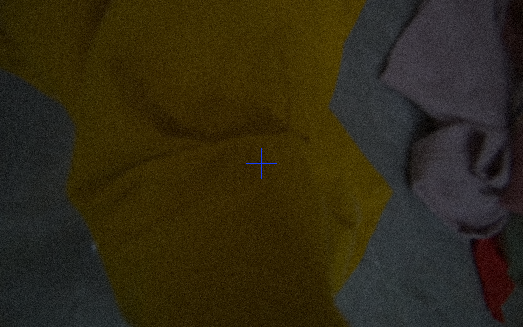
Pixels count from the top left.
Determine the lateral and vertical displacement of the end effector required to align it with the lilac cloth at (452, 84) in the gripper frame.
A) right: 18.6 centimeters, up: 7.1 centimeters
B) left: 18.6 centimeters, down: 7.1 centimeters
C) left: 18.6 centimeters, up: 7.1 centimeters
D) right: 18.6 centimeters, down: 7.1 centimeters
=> A
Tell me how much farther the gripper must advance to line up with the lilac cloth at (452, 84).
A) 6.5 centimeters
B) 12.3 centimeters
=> B
